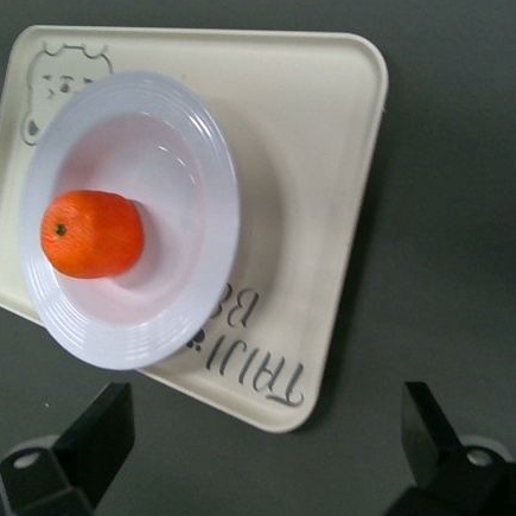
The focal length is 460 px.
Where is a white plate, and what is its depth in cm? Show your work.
Pixel: (134, 137)
Opposite edges: (129, 72), (129, 368)
Span in pixels = 368 − 72 = 296 px
Actual span ≈ 22.1 cm
Distance = focal length × actual span ÷ span in pixels = 460 × 22.1 ÷ 296 = 34.3 cm
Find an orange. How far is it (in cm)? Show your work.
Pixel: (91, 231)
Opposite edges: (91, 190), (91, 278)
Span in pixels = 278 − 190 = 88 px
Actual span ≈ 6.6 cm
Distance = focal length × actual span ÷ span in pixels = 460 × 6.6 ÷ 88 = 34.5 cm
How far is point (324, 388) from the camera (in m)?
0.307
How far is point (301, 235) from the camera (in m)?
0.317
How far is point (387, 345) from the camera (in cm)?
28.9
